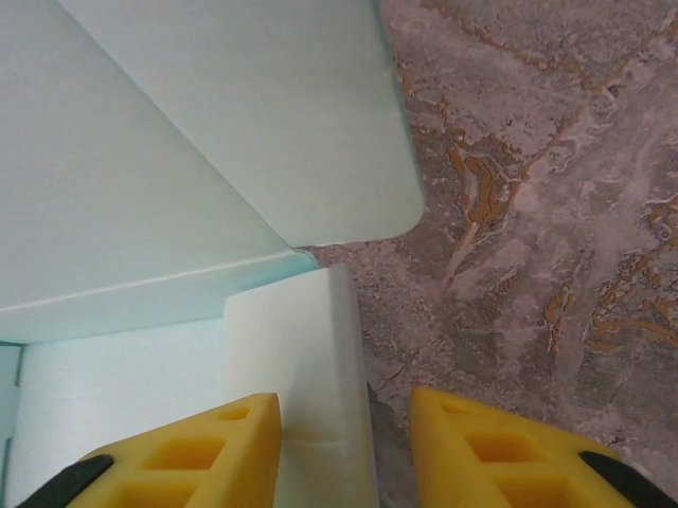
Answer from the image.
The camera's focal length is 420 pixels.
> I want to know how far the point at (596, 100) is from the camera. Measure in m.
0.128 m.
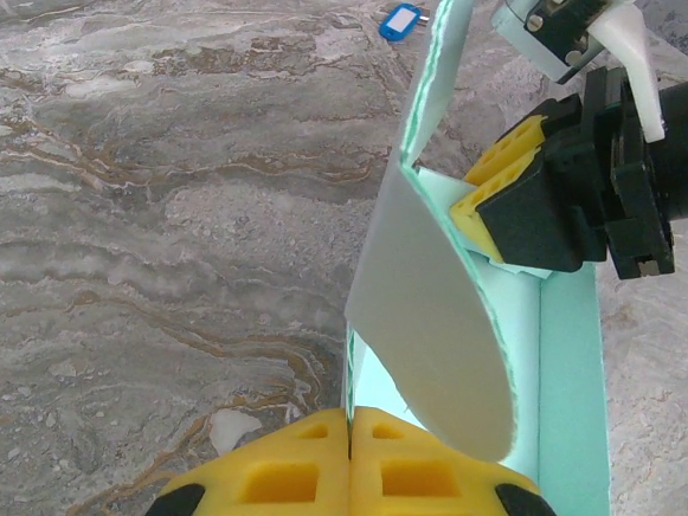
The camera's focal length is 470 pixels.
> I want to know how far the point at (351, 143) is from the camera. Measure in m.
0.307 m.
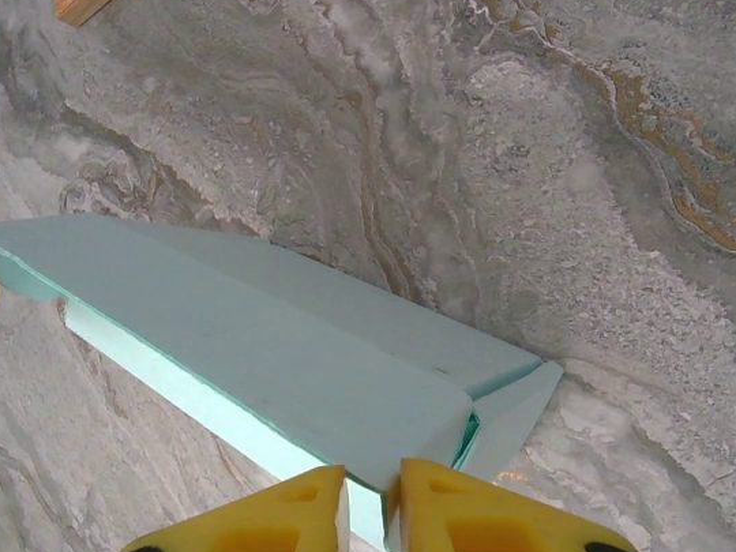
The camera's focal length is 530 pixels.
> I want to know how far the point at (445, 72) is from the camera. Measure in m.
0.237 m.
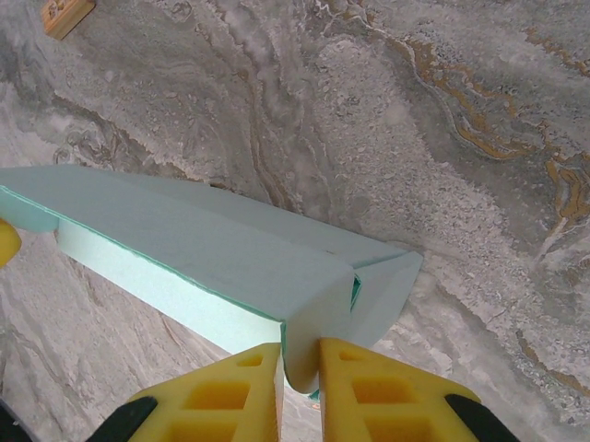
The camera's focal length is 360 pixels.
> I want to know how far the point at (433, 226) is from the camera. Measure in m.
0.191 m.
